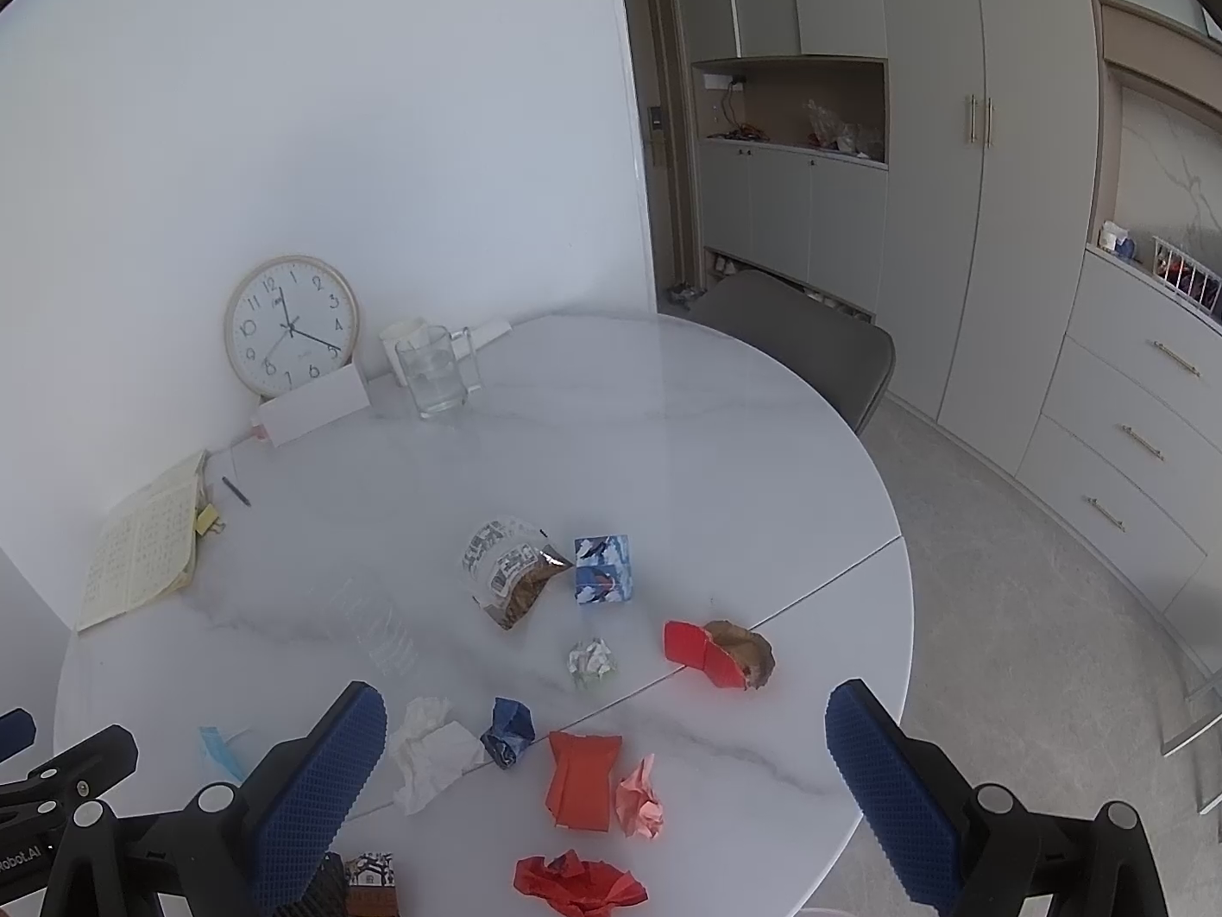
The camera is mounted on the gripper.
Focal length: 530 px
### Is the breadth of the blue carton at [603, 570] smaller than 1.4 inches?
Nope.

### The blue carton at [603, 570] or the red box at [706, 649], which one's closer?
red box

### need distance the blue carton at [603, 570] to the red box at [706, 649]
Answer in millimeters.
120

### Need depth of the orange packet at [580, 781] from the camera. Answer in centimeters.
35.4

